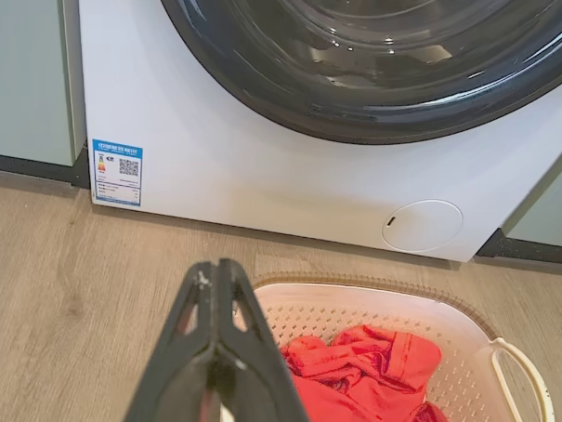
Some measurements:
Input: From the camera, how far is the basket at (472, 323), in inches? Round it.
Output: 20
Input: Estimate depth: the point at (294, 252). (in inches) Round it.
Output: 29
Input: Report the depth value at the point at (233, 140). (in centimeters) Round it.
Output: 58
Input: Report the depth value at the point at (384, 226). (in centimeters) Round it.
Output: 70
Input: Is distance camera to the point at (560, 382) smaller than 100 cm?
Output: yes
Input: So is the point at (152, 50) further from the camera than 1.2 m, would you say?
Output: no
